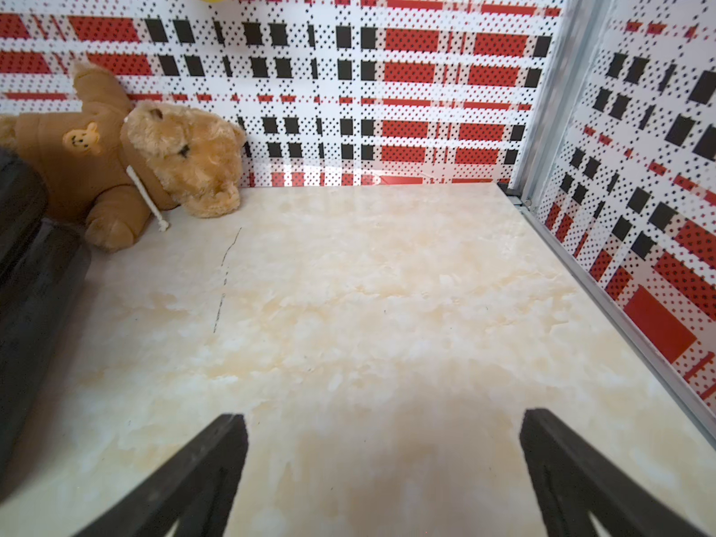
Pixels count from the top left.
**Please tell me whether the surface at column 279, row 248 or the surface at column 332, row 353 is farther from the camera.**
Farther: the surface at column 279, row 248

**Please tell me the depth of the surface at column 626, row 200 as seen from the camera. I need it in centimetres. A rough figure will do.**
31 centimetres.

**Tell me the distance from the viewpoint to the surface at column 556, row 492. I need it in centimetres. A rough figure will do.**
It's roughly 8 centimetres from the lens.

